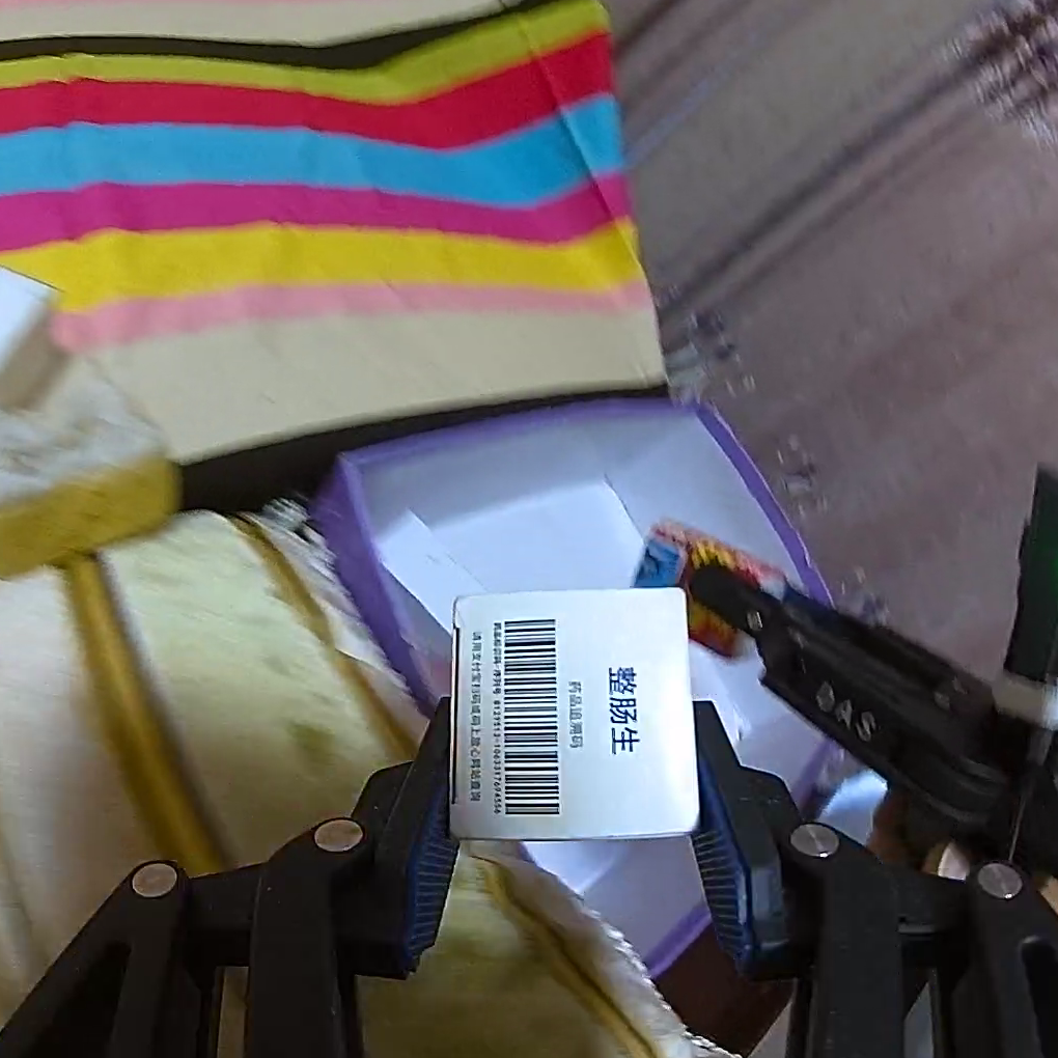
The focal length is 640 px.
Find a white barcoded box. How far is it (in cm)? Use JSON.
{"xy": [569, 690], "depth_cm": 9.9}
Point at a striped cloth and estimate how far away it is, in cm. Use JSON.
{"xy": [195, 86], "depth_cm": 27.1}
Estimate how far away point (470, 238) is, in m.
0.37
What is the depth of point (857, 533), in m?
0.96
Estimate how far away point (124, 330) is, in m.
0.19
